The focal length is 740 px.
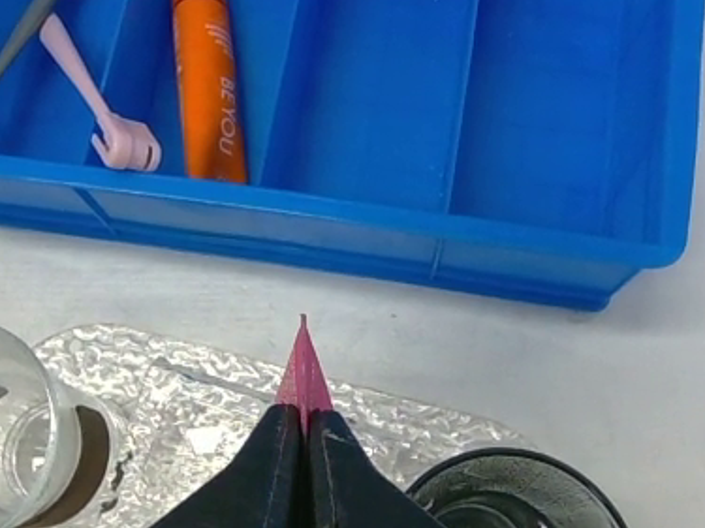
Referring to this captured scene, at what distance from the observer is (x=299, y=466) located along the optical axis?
12.2cm

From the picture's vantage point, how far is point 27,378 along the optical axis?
0.971 feet

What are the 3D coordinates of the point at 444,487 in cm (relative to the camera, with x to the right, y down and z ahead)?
(3.2, 7.9, 25.6)

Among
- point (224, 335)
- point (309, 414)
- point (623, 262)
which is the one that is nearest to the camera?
point (309, 414)

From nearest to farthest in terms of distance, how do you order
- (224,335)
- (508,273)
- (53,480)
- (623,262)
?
(53,480), (623,262), (508,273), (224,335)

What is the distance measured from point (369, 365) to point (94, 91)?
18.1cm

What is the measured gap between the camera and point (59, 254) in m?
0.386

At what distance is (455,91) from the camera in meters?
0.402

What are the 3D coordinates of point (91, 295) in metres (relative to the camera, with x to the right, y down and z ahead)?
(-0.136, 0.017, 0.378)

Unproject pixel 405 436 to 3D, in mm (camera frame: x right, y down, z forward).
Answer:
(25, 83, 349)

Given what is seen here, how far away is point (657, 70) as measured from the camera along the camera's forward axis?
334mm

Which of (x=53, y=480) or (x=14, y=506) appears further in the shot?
(x=14, y=506)

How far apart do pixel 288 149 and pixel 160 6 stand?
0.105 meters

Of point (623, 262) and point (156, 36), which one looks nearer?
point (623, 262)

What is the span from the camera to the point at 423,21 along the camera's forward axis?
1.369ft

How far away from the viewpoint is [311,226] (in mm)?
321

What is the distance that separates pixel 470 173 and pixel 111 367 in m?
0.208

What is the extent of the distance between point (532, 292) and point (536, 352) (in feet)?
0.098

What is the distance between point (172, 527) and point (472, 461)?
6.72 inches

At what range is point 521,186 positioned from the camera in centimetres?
38.8

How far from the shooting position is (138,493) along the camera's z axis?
34.0cm

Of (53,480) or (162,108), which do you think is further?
(162,108)

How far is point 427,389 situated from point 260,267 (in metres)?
0.105
